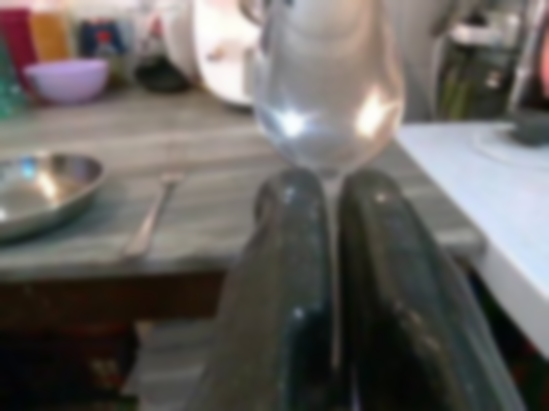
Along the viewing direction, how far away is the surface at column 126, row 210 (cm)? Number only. 39.2
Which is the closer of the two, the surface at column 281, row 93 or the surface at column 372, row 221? surface at column 372, row 221
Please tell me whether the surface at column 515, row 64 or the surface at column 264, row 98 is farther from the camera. surface at column 515, row 64
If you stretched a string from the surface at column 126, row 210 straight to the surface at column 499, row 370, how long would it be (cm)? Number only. 36.9
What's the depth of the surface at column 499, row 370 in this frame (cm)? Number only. 6.1
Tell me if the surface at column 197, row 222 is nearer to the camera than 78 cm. Yep.
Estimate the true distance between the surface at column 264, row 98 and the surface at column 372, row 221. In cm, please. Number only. 6.3
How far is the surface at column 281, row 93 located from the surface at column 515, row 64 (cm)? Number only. 61.2
